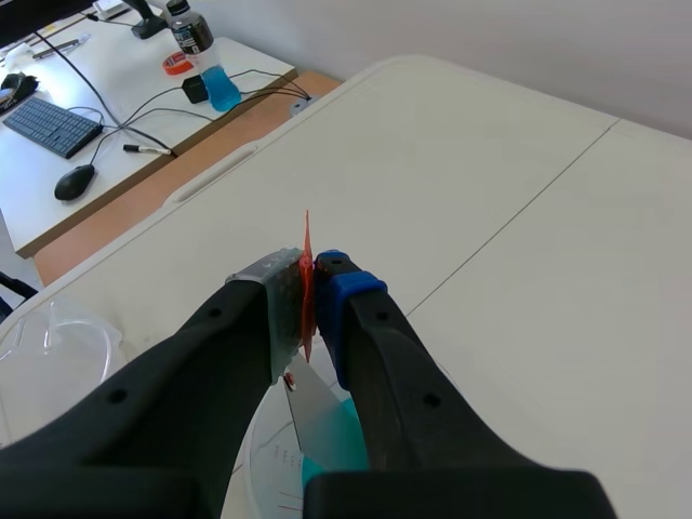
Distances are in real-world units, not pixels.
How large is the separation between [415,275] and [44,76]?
153.8 centimetres

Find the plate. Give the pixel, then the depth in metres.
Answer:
(273, 446), 0.261 metres

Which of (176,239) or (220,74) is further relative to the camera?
(220,74)

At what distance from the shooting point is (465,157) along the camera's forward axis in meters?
0.371

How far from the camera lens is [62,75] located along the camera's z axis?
4.213 feet

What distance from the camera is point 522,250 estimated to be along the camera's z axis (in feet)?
0.991

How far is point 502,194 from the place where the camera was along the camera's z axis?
1.105ft

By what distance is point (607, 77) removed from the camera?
476 mm

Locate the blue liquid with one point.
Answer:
[351,449]

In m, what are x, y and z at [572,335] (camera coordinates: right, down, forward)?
(0.135, 0.048, 0.258)

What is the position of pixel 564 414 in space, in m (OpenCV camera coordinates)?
(0.118, 0.088, 0.233)

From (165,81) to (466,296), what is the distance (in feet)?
3.567

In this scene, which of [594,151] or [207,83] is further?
[207,83]

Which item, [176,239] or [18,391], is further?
[176,239]

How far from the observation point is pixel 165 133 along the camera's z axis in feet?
3.052

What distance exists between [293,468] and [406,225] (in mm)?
193

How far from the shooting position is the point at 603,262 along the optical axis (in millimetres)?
281

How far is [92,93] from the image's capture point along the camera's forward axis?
114.8 cm

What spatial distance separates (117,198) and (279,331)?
0.878 m
